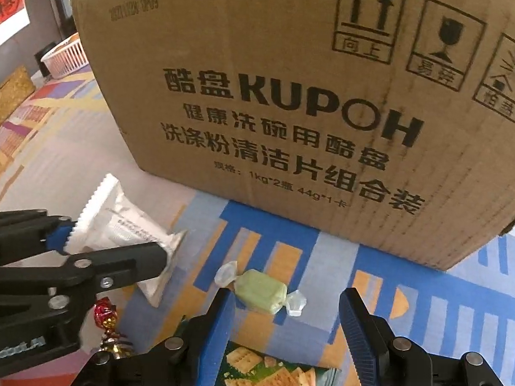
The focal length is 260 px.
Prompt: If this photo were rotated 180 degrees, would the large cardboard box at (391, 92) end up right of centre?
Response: No.

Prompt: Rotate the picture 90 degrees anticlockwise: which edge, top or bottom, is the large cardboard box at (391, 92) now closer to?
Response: Top.

